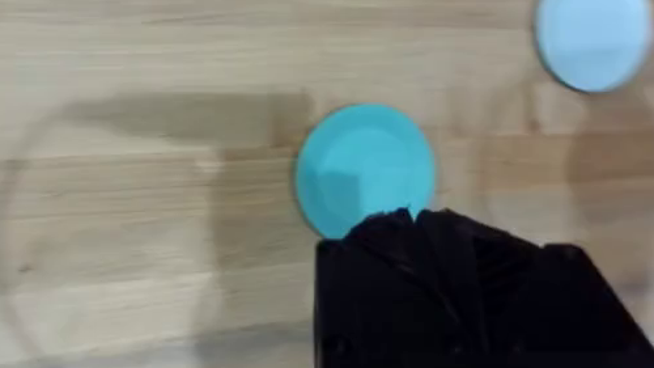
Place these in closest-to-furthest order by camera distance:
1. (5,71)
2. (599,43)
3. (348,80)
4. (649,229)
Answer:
(5,71) < (348,80) < (599,43) < (649,229)

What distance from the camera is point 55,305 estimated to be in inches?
12.80

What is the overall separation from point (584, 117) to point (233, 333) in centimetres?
35.7

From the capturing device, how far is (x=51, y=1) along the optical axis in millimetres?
315

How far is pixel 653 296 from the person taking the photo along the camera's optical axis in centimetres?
47.9

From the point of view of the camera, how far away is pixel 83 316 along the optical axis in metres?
0.331

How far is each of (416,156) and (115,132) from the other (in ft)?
0.754

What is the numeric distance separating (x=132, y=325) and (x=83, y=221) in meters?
0.083

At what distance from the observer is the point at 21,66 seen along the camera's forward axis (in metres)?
0.312

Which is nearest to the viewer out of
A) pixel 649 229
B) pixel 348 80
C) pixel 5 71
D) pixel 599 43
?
pixel 5 71

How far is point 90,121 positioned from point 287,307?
200mm

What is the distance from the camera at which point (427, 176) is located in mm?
393

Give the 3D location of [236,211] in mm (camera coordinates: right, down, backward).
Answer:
(-69, 21, -358)

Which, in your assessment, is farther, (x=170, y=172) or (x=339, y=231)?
(x=339, y=231)

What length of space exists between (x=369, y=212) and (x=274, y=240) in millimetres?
80

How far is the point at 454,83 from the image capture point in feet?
1.317

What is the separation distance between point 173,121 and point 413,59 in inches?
7.72

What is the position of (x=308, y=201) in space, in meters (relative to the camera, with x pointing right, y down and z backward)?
(-0.015, 0.013, -0.369)

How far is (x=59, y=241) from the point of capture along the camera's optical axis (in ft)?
1.063

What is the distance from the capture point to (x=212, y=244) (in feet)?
1.161

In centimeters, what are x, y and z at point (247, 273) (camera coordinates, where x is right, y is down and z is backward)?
(-6.1, 6.8, -36.3)

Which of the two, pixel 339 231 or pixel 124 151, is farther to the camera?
pixel 339 231
